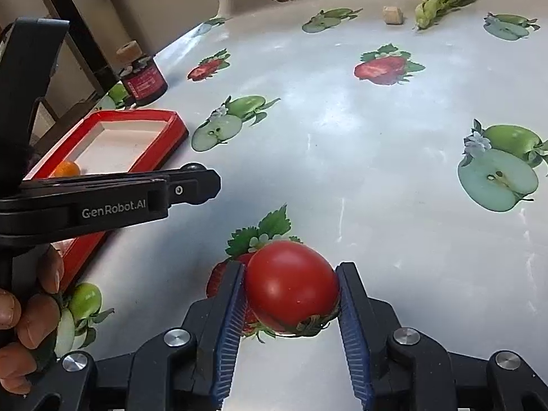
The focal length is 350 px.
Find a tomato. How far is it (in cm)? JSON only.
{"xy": [290, 284], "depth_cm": 10.6}
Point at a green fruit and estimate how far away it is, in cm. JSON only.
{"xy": [497, 179], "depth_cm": 20.9}
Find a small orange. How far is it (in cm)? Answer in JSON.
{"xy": [68, 167], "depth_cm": 36.0}
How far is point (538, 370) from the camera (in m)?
0.121
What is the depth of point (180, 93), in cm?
45.3
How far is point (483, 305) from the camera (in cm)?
15.8
